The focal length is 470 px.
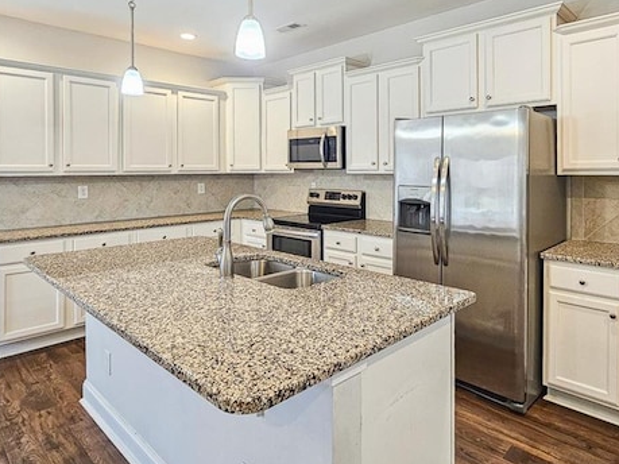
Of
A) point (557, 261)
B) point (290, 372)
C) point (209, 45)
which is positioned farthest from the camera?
point (209, 45)

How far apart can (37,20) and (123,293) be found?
340 cm

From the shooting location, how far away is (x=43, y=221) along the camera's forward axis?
4.15m

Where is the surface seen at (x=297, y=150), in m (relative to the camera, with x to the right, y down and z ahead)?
(-0.11, -0.78, 4.48)

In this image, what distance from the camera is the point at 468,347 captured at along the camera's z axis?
280cm

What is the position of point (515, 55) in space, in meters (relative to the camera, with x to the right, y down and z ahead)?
(1.27, -1.08, 2.83)

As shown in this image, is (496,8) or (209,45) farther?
(209,45)

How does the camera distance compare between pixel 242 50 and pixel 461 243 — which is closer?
pixel 242 50

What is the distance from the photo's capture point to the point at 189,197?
514 centimetres

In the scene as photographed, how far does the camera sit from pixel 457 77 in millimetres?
3108

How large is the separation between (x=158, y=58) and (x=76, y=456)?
3.83m

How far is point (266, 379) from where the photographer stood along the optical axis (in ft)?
3.34

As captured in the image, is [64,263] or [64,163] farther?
[64,163]

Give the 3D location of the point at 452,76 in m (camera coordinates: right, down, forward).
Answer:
(0.97, -1.05, 3.14)

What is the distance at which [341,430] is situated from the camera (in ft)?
3.96

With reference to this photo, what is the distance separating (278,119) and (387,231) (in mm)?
1883

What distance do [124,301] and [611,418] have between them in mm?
2540

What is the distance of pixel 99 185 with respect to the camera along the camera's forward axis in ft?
14.7

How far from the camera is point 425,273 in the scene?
2.98 metres

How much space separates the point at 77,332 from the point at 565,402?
12.2ft

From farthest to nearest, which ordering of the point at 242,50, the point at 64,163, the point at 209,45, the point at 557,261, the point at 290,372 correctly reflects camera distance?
the point at 209,45, the point at 64,163, the point at 557,261, the point at 242,50, the point at 290,372

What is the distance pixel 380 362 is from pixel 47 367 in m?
2.97

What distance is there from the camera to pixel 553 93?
8.89 feet
